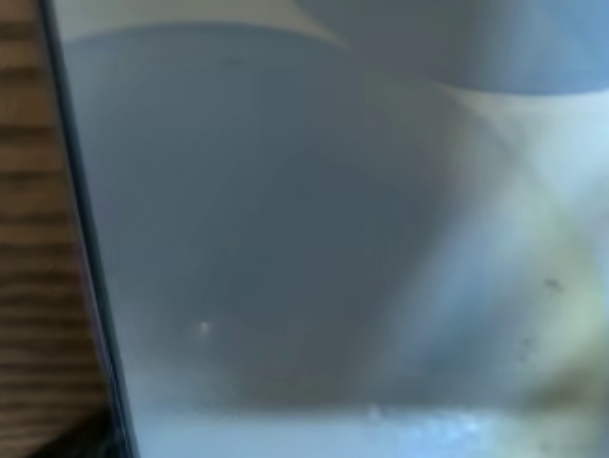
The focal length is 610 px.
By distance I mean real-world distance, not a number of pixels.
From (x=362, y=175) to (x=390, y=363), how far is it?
0.086 feet

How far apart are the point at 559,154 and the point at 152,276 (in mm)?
51

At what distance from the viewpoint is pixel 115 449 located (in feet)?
0.29

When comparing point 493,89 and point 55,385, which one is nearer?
point 493,89

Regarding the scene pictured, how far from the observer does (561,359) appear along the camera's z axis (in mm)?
77

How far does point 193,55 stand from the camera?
0.218ft

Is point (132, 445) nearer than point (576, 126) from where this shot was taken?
No

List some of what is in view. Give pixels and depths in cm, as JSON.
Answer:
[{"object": "phone", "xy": [400, 263], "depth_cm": 7.4}]

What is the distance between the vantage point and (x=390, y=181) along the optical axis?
7.0cm

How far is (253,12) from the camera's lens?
6.4cm

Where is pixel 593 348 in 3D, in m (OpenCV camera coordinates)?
(0.038, 0.016, 0.077)

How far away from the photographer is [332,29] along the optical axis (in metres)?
0.06

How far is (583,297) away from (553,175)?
0.057 ft

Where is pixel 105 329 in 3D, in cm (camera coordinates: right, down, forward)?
(-2.6, 1.3, 8.3)

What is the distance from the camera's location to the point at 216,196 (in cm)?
7.3

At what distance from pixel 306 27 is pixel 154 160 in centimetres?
2.3

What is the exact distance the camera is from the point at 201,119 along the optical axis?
0.227 ft
